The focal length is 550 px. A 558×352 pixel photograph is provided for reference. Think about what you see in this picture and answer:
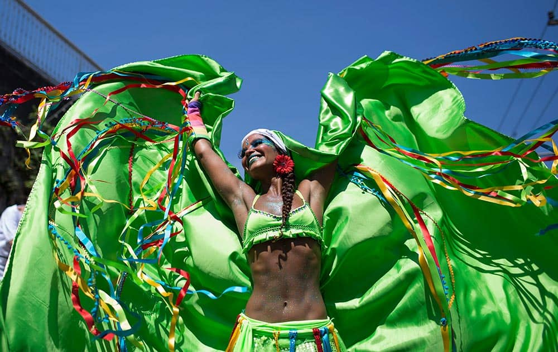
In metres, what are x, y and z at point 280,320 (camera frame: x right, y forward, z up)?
(0.01, 2.38, -0.63)

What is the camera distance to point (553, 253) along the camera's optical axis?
2.86 m

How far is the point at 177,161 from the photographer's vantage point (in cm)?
305

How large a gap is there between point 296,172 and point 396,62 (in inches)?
38.8

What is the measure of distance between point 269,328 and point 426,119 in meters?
1.62

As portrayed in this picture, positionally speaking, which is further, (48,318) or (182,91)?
(182,91)

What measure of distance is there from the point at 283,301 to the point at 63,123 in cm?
154

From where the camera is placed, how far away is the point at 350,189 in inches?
115

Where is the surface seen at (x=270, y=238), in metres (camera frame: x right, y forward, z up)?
(-0.04, 2.51, -0.29)

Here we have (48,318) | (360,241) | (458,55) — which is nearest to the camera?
(48,318)

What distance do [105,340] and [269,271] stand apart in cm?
81

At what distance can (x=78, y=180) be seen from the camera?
275cm

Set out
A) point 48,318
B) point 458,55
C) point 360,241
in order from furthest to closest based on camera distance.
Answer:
point 458,55
point 360,241
point 48,318

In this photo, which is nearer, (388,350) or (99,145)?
(388,350)

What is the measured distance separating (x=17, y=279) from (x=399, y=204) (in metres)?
1.82

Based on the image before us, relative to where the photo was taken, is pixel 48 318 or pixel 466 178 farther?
pixel 466 178

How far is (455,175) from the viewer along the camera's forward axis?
2932 millimetres

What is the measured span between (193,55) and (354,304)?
1806mm

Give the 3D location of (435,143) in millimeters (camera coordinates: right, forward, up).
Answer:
(912, 3178, 187)

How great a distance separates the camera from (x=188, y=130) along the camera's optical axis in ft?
10.1

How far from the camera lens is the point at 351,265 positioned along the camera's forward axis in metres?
2.75

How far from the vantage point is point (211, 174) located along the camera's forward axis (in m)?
2.89

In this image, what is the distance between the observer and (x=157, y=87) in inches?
130
